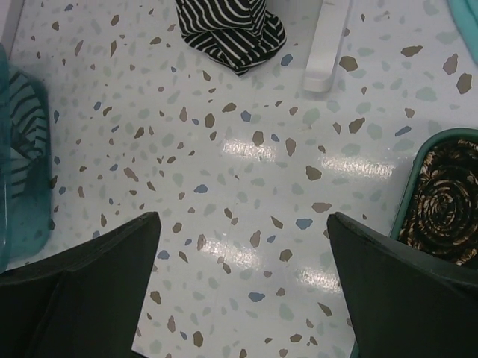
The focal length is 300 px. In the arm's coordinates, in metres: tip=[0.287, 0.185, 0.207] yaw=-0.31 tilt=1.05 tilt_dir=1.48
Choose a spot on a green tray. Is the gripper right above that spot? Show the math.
Green tray: pixel (448, 134)
Where the gripper would land: (306, 221)
Error right in the image ≈ 0.120 m
Error up in the image ≈ 0.062 m
Image right, in the arm's axes = (cos(yaw), sin(yaw)) = (cos(-0.31), sin(-0.31)) = (0.952, -0.305)
Image up, in the arm's axes = (-sin(yaw), cos(yaw)) = (0.305, 0.952)
Move = error right × image right + error up × image up = 0.120 × (0.952, -0.305) + 0.062 × (0.305, 0.952) = (0.133, 0.022) m
Goal = tip + move = (0.287, 0.185) + (0.133, 0.022) = (0.420, 0.207) m
Length of the move = √(0.133² + 0.022²) = 0.135 m
Lined up (within 0.02 m)? 0.135 ≥ 0.02, so no
